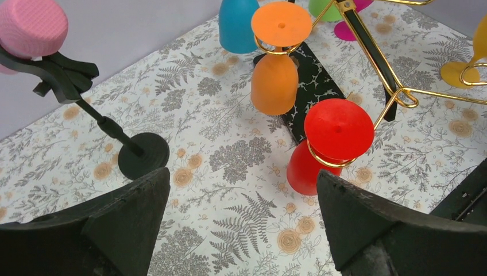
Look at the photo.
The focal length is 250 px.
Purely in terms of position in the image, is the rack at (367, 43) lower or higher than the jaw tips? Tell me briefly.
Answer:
The rack at (367, 43) is higher in the image.
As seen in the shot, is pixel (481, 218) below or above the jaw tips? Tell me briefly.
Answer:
In the shot, pixel (481, 218) is below the jaw tips.
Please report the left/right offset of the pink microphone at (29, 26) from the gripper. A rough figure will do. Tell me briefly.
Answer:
For the pink microphone at (29, 26): 162 millimeters to the left.
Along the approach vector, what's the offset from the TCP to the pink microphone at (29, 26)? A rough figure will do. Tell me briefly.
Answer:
About 105 millimeters.
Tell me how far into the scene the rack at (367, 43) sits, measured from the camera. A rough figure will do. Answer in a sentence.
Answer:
Its depth is about 301 millimeters.
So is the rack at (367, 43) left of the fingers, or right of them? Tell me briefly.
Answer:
Right.
